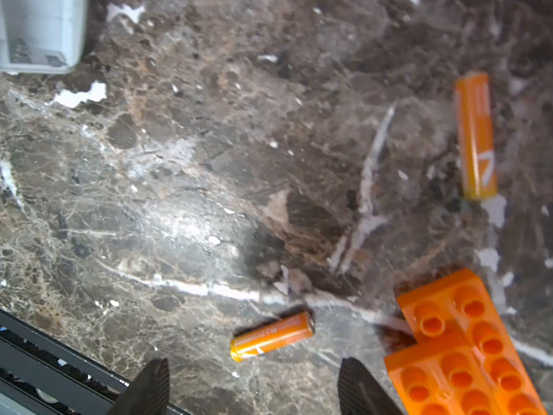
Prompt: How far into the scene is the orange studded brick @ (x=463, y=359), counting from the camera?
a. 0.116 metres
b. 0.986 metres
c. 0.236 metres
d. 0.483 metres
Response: a

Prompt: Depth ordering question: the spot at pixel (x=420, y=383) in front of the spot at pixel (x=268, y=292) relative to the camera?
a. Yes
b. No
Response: a

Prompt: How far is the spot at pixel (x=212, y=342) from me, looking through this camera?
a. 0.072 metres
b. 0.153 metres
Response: b

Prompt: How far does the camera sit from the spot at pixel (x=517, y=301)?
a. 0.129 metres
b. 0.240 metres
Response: a

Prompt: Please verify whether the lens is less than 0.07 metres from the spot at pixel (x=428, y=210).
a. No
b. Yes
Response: a

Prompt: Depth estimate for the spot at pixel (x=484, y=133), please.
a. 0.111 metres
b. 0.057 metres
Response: a

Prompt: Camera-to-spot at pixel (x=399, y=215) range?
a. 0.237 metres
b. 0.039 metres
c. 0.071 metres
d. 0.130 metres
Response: d

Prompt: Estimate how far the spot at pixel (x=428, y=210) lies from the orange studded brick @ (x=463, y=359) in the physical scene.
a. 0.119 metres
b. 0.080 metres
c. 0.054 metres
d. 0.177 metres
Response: c

